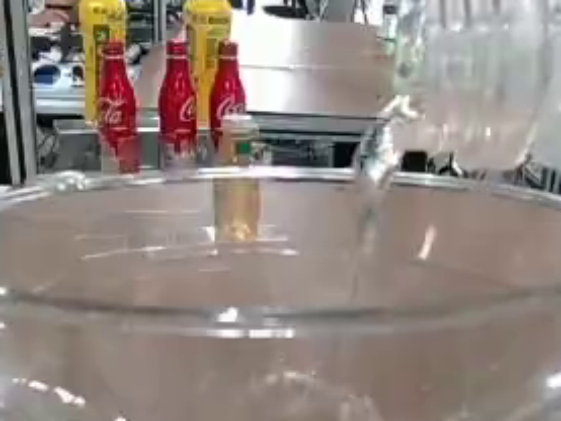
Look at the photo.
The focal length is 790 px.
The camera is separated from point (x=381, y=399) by 9.7 cm.
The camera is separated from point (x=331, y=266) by 19.9 cm.
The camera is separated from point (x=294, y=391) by 9.6 cm.
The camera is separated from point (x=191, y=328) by 9.5 cm.
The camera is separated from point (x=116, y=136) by 111.0 cm.
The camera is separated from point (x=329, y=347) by 9.5 cm.
